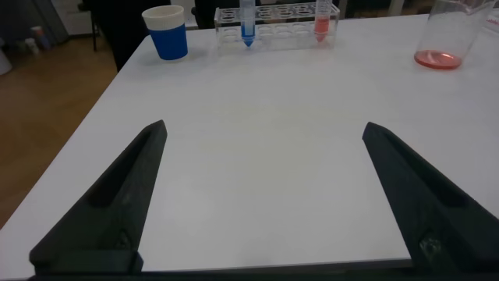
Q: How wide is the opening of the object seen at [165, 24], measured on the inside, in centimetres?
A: about 6.3 cm
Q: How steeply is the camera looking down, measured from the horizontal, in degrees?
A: about 43°
